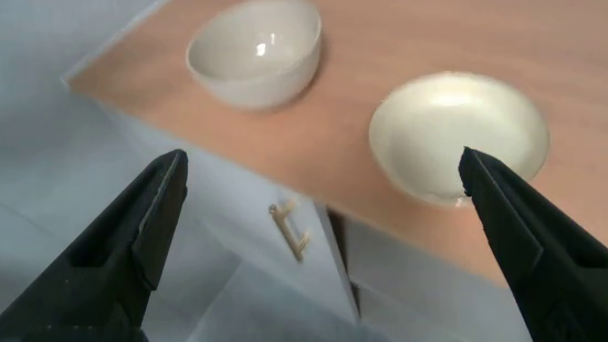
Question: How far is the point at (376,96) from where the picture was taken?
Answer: I'd estimate 353 millimetres.

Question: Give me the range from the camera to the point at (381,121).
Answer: The camera is 329 millimetres from the point at (381,121).

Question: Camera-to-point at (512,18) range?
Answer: Roughly 401 millimetres from the viewpoint.

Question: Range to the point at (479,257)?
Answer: Approximately 239 millimetres.

